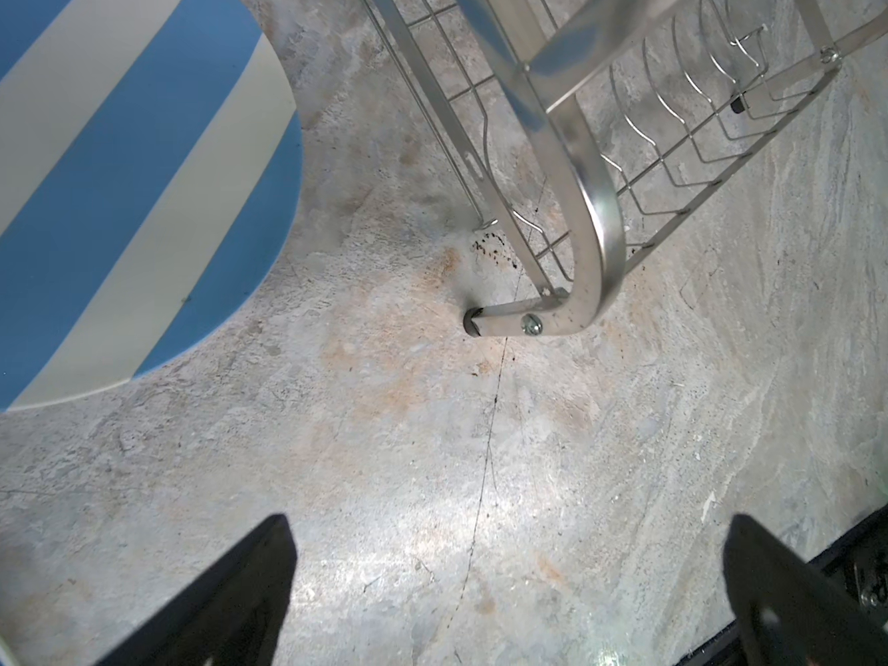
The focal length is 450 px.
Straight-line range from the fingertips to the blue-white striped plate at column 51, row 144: 23.1 cm.
